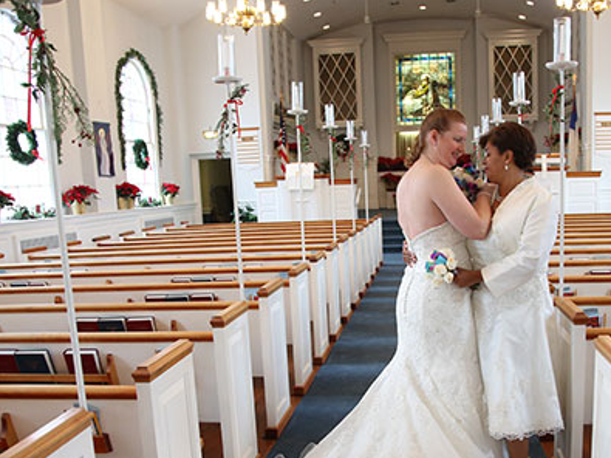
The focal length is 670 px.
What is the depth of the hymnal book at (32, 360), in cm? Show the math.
Edge pixels: (16, 362), (52, 362)
Real span ≈ 17.8 cm
Apparent span = 52 − 16 = 36 px
Depth = focal length × real span ÷ apparent span = 670 × 17.8 ÷ 36 = 331.3 cm
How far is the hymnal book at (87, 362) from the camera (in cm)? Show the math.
Edge pixels: (65, 361), (102, 362)
Real span ≈ 18.2 cm
Apparent span = √((102 − 65)² + (362 − 361)²) = 37 px
Depth = focal length × real span ÷ apparent span = 670 × 18.2 ÷ 37 = 329.6 cm
